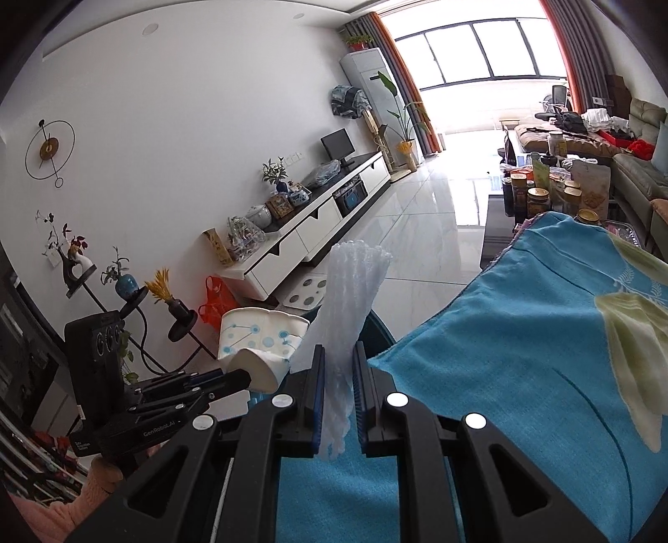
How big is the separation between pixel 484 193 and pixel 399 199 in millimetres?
748

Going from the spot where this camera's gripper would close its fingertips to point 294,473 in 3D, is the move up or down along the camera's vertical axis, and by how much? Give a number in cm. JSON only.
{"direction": "down", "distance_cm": 8.4}

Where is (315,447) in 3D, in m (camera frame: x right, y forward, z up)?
(-0.006, 0.065, -0.047)

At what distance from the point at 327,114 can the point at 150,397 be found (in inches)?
104.45

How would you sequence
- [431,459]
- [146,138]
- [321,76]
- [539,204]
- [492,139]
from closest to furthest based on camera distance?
[431,459], [539,204], [146,138], [321,76], [492,139]

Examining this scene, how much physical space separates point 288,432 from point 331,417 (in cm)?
4.9

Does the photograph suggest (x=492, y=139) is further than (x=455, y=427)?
Yes

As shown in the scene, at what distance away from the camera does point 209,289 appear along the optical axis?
1.401 m

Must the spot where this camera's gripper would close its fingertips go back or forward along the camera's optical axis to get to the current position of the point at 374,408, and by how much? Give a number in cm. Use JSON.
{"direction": "back", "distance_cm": 5.7}

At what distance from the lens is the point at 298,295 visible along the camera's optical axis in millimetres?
1531

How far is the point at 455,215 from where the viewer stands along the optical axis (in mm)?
1575

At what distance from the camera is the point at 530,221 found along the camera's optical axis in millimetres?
231

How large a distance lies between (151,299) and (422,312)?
4.640 ft

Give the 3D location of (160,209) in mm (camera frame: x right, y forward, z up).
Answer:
(-1019, 1180, 464)

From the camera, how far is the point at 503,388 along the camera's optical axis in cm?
13.1

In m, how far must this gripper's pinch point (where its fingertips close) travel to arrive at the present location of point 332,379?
0.017

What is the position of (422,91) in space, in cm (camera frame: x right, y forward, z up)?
(138.2, 305.2, 317.4)

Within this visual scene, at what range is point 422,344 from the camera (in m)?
0.182

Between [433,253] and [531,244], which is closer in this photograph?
[531,244]

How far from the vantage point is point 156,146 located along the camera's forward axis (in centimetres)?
107.5

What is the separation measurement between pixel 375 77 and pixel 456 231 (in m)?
2.075

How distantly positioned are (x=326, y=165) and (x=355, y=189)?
34.6cm

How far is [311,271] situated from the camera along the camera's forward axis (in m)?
1.686

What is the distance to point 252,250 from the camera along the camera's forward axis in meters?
1.516

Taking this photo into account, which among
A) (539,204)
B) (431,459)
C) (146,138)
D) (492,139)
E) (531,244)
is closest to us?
(431,459)

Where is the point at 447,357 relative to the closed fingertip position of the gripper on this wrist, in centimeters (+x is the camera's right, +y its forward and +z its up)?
(7.8, 3.7, -1.2)

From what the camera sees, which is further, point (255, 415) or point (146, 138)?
point (146, 138)
